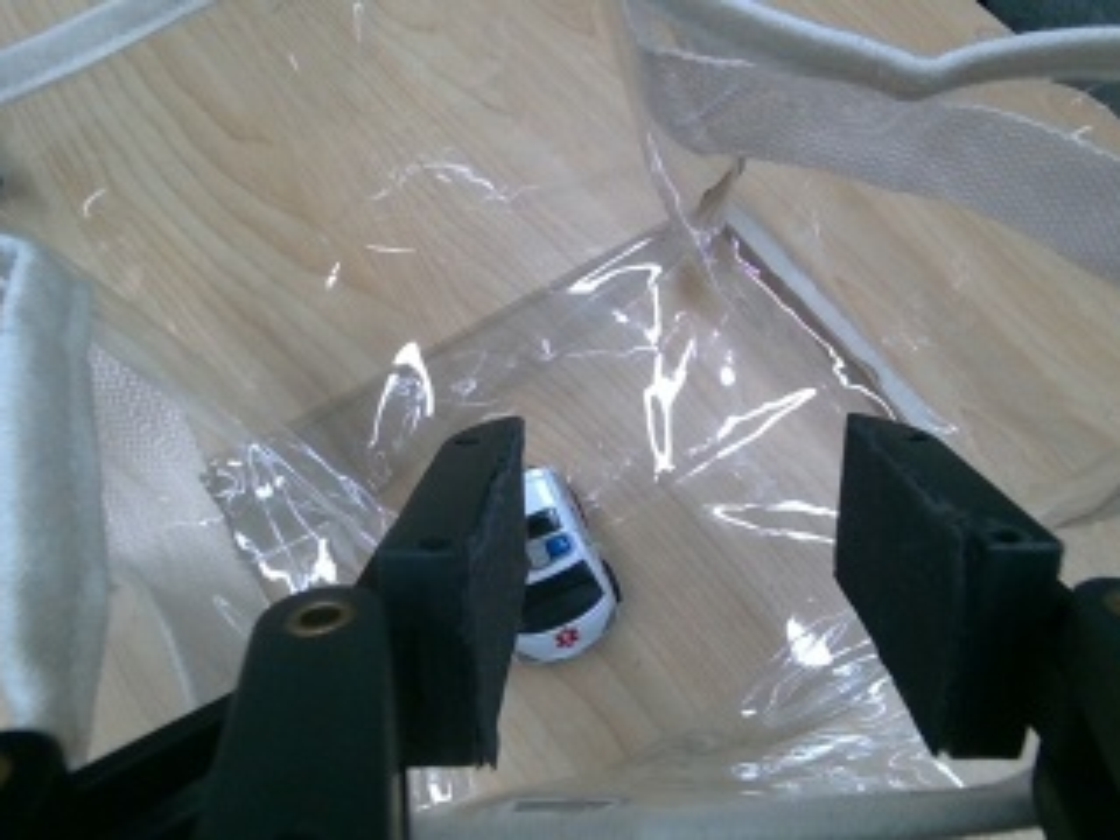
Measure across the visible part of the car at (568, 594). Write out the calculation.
Actual span ~ 4.9 cm
Edges: (564, 658), (574, 504)
Span in pixels = sqrt((574 - 564)**2 + (658 - 504)**2) = 154 px
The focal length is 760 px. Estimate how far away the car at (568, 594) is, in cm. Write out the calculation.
Depth = focal length * actual span / span in pixels = 760 * 4.9 / 154 = 24.2 cm
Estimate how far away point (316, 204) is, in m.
0.323
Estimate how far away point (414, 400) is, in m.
0.293
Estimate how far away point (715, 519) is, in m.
0.283
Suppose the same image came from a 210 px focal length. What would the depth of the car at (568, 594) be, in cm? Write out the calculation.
Depth = focal length * actual span / span in pixels = 210 * 4.9 / 154 = 6.7 cm
